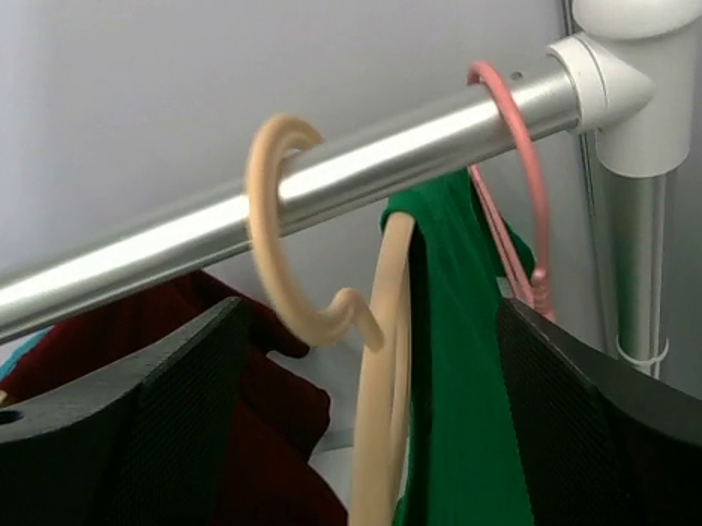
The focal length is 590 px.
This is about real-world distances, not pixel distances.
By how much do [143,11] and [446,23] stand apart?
7.56 inches

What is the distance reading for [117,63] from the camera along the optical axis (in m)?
0.389

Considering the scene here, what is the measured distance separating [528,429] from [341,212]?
0.238 ft

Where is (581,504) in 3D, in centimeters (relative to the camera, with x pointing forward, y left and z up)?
(8.8, -3.5, -3.6)

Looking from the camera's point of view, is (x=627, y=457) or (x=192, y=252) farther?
(x=192, y=252)

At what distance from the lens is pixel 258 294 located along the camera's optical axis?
541 mm

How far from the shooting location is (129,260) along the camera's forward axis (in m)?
0.160

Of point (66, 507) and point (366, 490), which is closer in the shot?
point (66, 507)

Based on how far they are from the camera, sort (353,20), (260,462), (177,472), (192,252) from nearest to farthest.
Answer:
(177,472), (192,252), (353,20), (260,462)

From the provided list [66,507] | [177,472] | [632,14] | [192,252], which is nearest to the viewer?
[66,507]

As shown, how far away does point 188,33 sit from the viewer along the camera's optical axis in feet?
1.229

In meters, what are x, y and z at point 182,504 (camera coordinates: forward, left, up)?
(0.102, 0.028, -0.041)

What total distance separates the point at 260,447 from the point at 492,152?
331 mm

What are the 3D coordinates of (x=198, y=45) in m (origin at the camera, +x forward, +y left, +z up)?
(0.380, 0.100, 0.142)

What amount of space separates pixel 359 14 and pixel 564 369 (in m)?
0.323

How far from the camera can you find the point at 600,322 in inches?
22.99

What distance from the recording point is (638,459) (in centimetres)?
6.8

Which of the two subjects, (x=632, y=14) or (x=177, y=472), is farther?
(x=632, y=14)

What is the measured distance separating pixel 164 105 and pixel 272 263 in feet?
1.009

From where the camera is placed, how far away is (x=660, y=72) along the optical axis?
0.142 metres

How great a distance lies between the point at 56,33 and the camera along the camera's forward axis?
0.375 metres

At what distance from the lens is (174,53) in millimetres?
384

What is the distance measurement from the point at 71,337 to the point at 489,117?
265 millimetres
